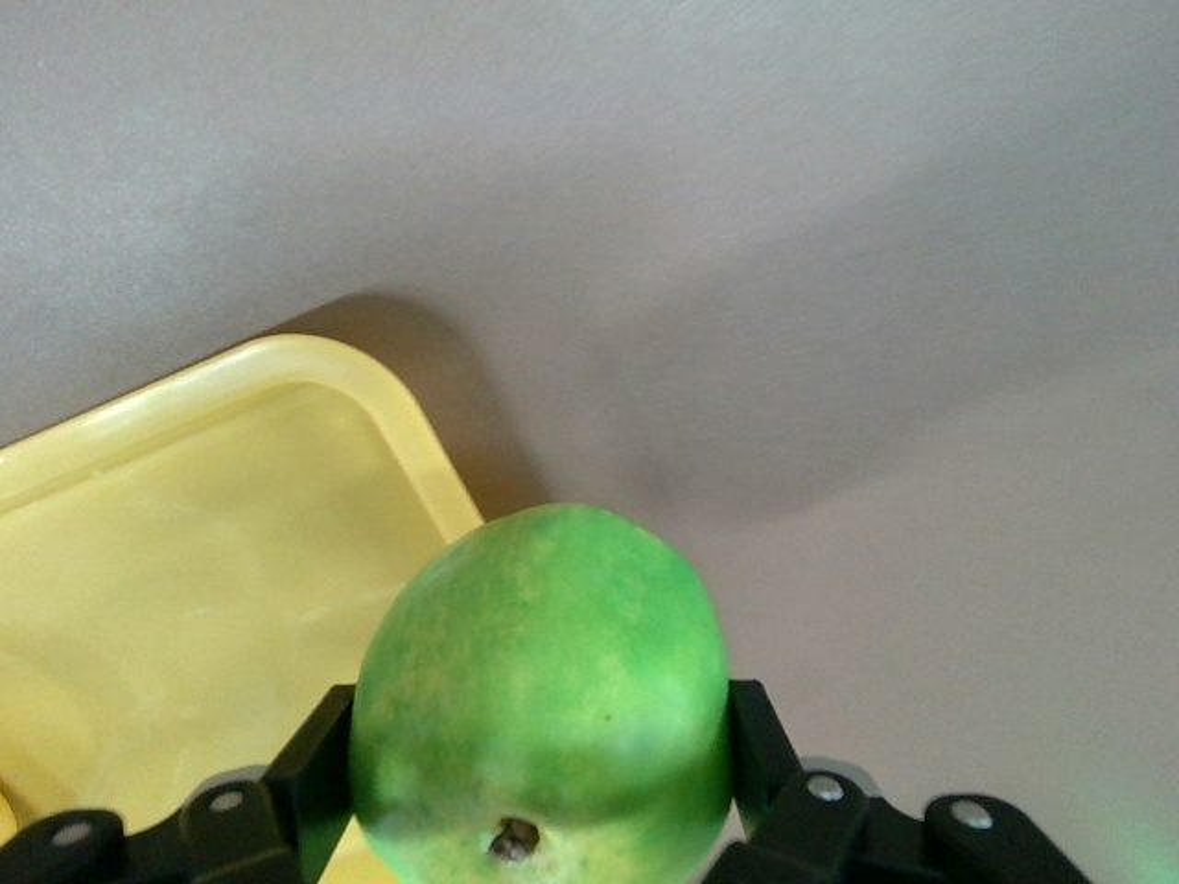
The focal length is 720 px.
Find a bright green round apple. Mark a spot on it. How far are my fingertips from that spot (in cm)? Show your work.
Where the fingertips would meet: at (546, 704), depth ≈ 16.4 cm
Bright green round apple: at (542, 726), depth ≈ 11.9 cm
Ahead = object depth - fingertip depth = 11.9 - 16.4 = -4.5 cm
Right of the fingertips ≈ 0.2 cm
Down from the fingertips ≈ -1.3 cm
Distance = √(ahead² + right² + down²) = √((-4.5)² + 0.2² + (-1.3)²) = 4.7 cm
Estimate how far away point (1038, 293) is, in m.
0.235
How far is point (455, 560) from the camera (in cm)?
14.7
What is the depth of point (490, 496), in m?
0.262
